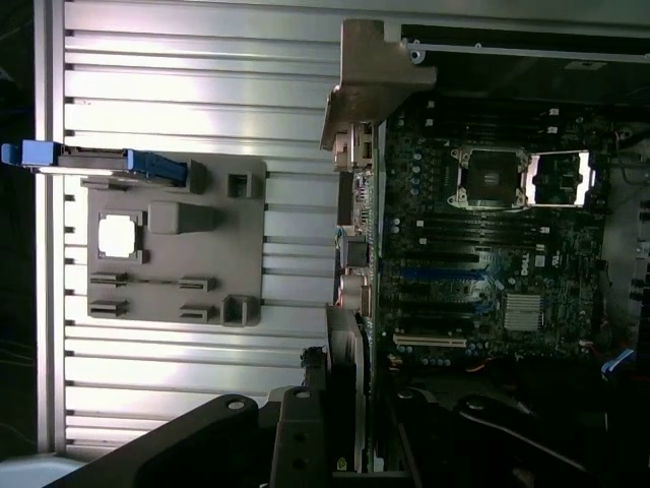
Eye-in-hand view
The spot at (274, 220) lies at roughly 50.0 centimeters from the camera.
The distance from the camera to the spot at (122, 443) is 52.6 centimeters.
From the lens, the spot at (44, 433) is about 52.3 centimeters away.
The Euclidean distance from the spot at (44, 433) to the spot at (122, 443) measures 10.3 centimeters.
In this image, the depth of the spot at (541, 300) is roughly 48.4 centimeters.
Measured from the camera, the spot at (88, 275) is 47.9 centimeters away.
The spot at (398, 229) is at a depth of 47.7 centimeters.
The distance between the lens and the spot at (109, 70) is 49.1 centimeters.
